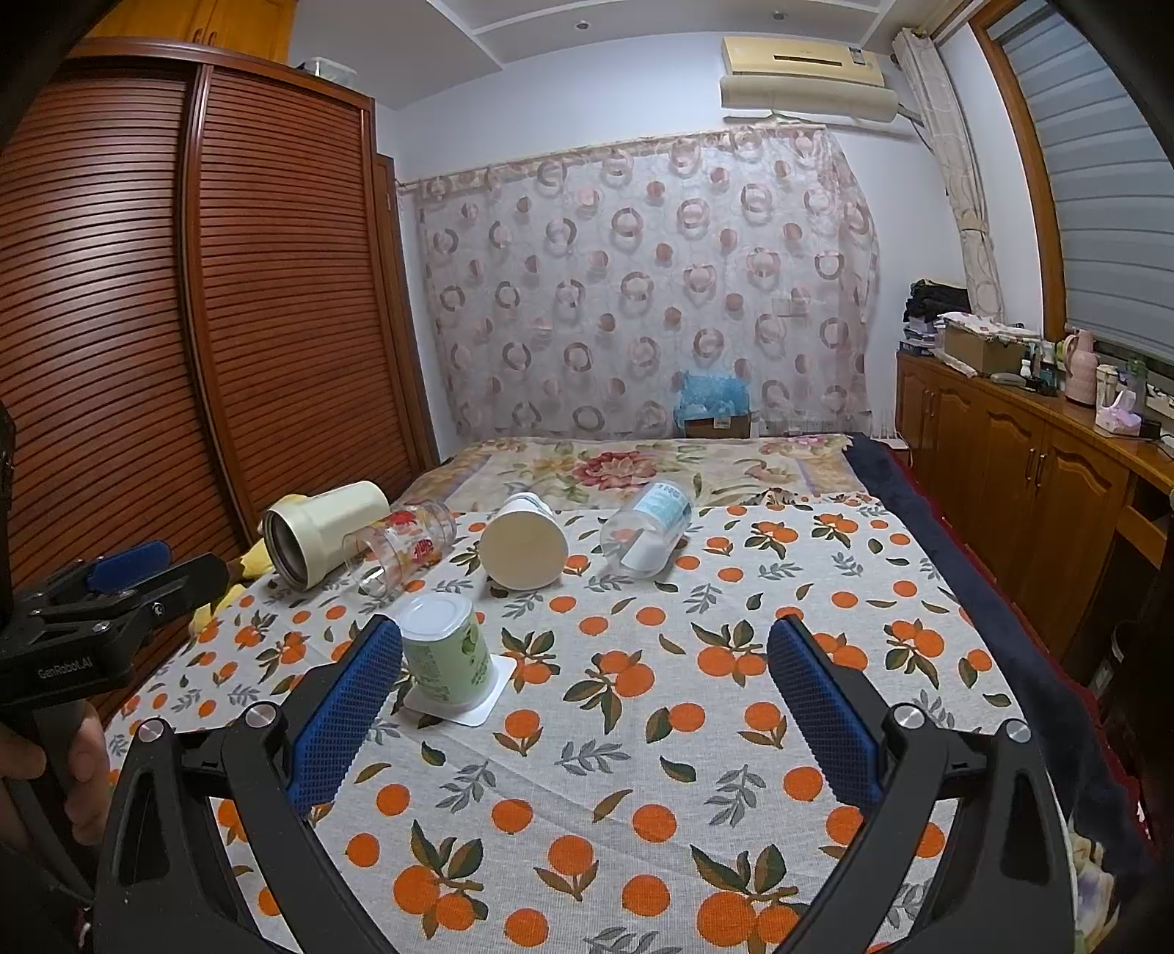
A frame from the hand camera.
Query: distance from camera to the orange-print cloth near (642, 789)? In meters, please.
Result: 0.19 meters
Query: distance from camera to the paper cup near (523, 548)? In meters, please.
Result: 0.36 meters
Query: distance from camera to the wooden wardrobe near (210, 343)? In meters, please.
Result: 0.68 meters
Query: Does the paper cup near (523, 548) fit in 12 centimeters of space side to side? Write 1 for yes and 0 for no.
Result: 1
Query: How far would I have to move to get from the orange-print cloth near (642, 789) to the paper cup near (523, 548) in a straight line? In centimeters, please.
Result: 21 centimeters
